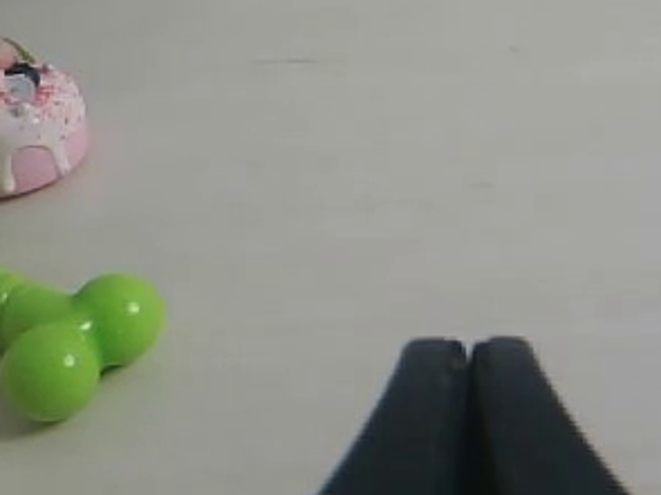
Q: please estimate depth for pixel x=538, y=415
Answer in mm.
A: Approx. 99 millimeters.
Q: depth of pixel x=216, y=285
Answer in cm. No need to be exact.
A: Approx. 42 centimeters.
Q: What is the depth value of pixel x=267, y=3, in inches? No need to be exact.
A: Approx. 25 inches.
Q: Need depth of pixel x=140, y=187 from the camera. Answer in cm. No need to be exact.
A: Approx. 49 centimeters.
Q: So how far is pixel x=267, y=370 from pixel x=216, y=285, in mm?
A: Approx. 52 millimeters.
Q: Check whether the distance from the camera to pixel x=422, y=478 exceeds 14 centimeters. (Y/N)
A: N.
